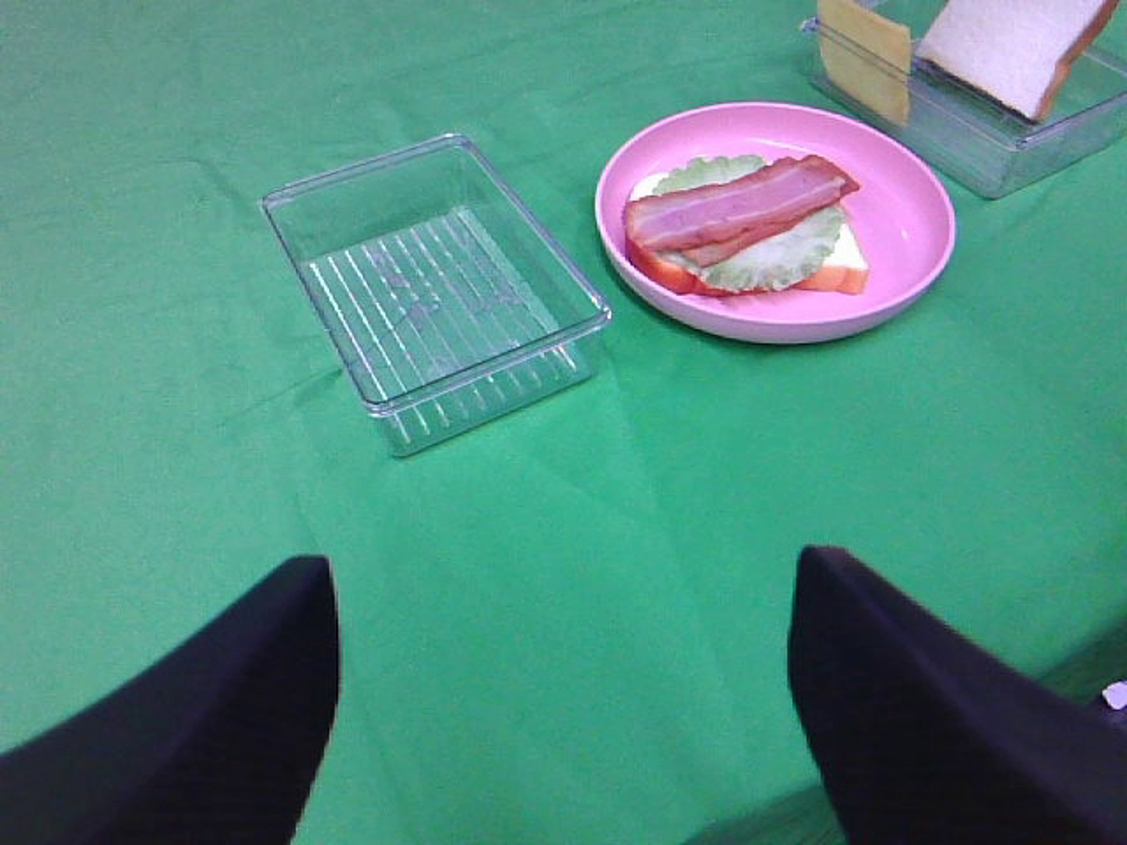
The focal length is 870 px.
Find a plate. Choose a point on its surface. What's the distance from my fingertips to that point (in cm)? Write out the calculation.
Where the fingertips would meet: pixel (559, 612), depth ≈ 12.1 cm
Plate: pixel (902, 215), depth ≈ 54.1 cm
Forward = object depth − fingertip depth = 54.1 − 12.1 = 42.0 cm
Right of the fingertips ≈ 21.2 cm
Down from the fingertips ≈ -13.6 cm
Distance = √(forward² + right² + down²) = √(42.0² + 21.2² + (-13.6)²) = 49.0 cm
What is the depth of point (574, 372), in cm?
46.1
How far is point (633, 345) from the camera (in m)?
0.491
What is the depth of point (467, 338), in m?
0.496
